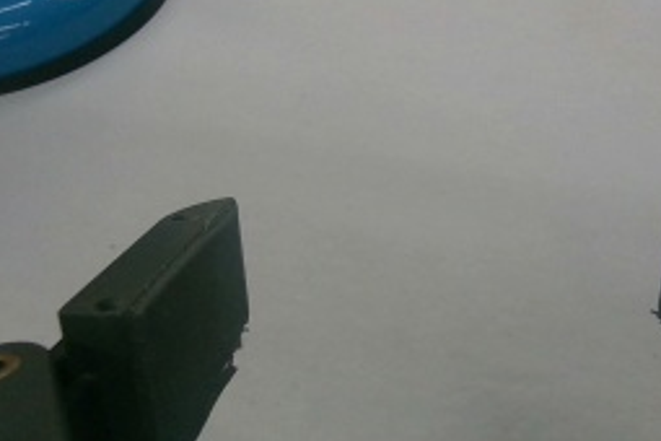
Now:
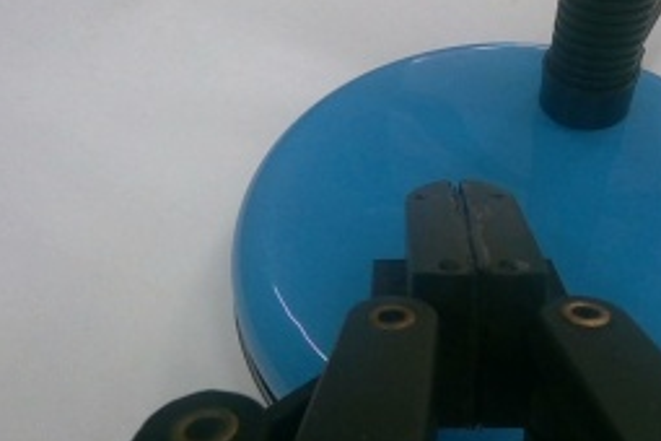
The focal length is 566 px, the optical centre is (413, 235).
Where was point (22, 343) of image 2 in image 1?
out of view
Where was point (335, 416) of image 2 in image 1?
on the gripper
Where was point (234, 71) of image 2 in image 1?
out of view
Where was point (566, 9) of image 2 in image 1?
out of view
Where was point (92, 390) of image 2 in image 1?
out of view
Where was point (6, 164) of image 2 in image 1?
out of view
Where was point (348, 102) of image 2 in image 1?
out of view
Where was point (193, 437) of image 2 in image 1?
on the gripper
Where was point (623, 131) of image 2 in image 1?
out of view
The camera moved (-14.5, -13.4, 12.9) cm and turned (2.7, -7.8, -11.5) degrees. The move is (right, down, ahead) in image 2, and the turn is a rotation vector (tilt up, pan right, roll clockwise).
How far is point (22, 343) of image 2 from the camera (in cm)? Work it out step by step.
In image 1: out of view, so can't triangulate
Depth by eye ≈ 14.2 cm
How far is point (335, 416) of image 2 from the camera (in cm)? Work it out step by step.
In image 1: it moves with the camera, so can't triangulate
Depth by eye ≈ 5.7 cm
